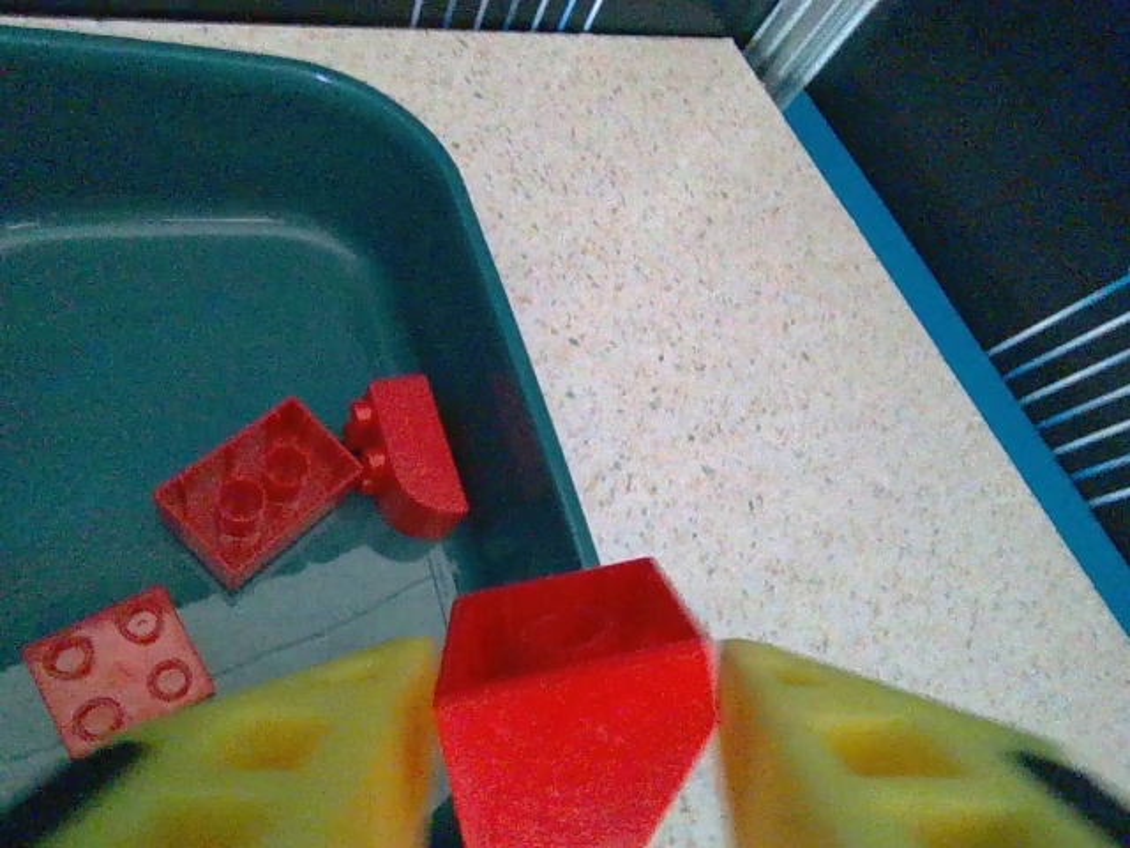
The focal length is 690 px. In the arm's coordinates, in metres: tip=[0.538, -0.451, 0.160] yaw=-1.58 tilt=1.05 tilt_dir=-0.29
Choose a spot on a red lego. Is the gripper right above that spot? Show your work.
Red lego: at (569, 707)
Spot straight below the gripper: (574, 675)
Gap right in the picture ≈ -0.004 m
Gap up in the picture ≈ -0.005 m
Picture right, in the arm's axes = (cos(yaw), sin(yaw)) = (cos(-1.58), sin(-1.58)) = (-0.009, -1.000)
Picture up, in the arm's axes = (-sin(yaw), cos(yaw)) = (1.000, -0.009)
Move = gap right × picture right + gap up × picture up = -0.004 × (-0.009, -1.000) + (-0.005) × (1.000, -0.009) = (-0.005, 0.004) m
New position = tip + move = (0.538, -0.451) + (-0.005, 0.004) = (0.533, -0.447) m
Distance to move = √((-0.005)² + 0.004²) = 0.006 m
Lined up (within 0.02 m)? 0.006 < 0.02, so yes
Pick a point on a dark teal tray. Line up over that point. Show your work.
Dark teal tray: at (512, 354)
Spot straight below the gripper: (574, 675)
Gap right in the picture ≈ 0.012 m, after correcting for the viewing angle (in raw pixels, the point is left of the landing spot)
Gap up in the picture ≈ 0.100 m
Picture right, in the arm's axes = (cos(yaw), sin(yaw)) = (cos(-1.58), sin(-1.58)) = (-0.009, -1.000)
Picture up, in the arm's axes = (-sin(yaw), cos(yaw)) = (1.000, -0.009)
Move = gap right × picture right + gap up × picture up = 0.012 × (-0.009, -1.000) + 0.100 × (1.000, -0.009) = (0.100, -0.013) m
New position = tip + move = (0.538, -0.451) + (0.100, -0.013) = (0.638, -0.464) m
Distance to move = √(0.100² + (-0.013)²) = 0.101 m
Lined up before moving (within 0.02 m)? 0.101 ≥ 0.02, so no
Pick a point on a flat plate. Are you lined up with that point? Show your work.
Flat plate: at (248, 486)
Spot straight below the gripper: (574, 675)
Gap right in the picture ≈ -0.050 m
Gap up in the picture ≈ 0.063 m
Picture right, in the arm's axes = (cos(yaw), sin(yaw)) = (cos(-1.58), sin(-1.58)) = (-0.009, -1.000)
Picture up, in the arm's axes = (-sin(yaw), cos(yaw)) = (1.000, -0.009)
Move = gap right × picture right + gap up × picture up = -0.050 × (-0.009, -1.000) + 0.063 × (1.000, -0.009) = (0.063, 0.049) m
New position = tip + move = (0.538, -0.451) + (0.063, 0.049) = (0.601, -0.402) m
Distance to move = √(0.063² + 0.049²) = 0.080 m
Lined up (within 0.02 m)? 0.080 ≥ 0.02, so no
